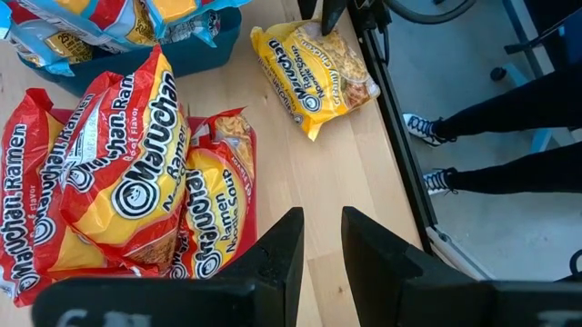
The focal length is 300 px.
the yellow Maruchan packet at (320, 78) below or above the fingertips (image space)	Above.
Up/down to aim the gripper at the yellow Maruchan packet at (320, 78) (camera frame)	Up.
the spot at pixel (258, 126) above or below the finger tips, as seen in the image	Above.
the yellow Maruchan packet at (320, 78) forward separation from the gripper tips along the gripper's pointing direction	248 millimetres.
